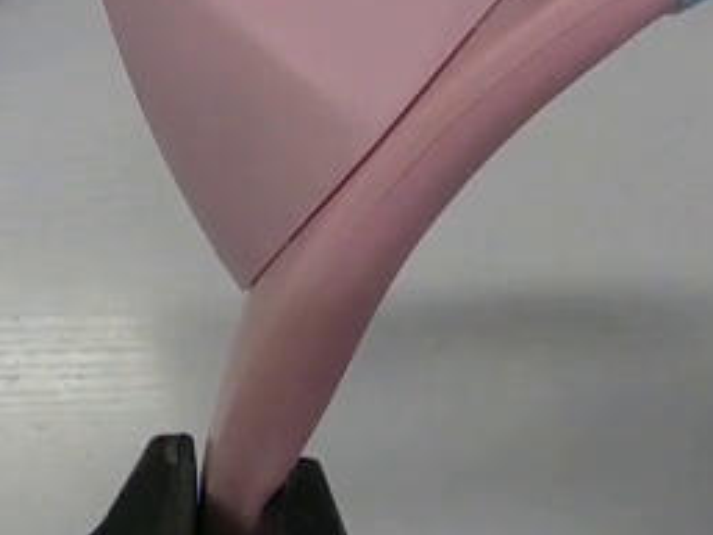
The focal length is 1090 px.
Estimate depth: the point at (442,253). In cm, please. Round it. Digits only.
45
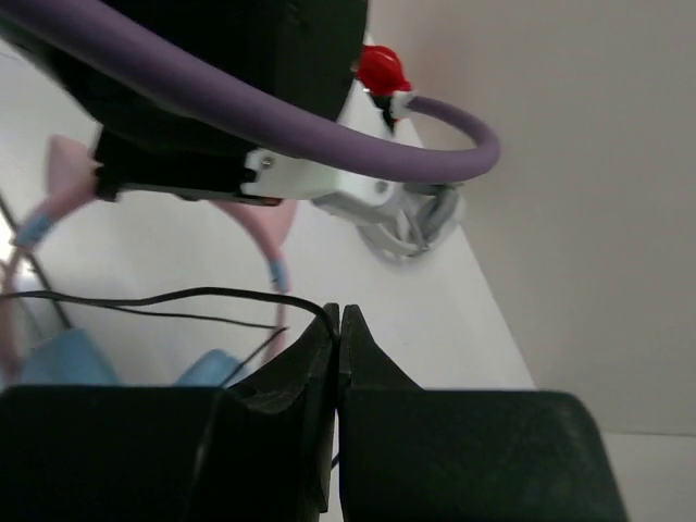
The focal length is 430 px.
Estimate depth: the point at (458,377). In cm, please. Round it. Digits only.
78
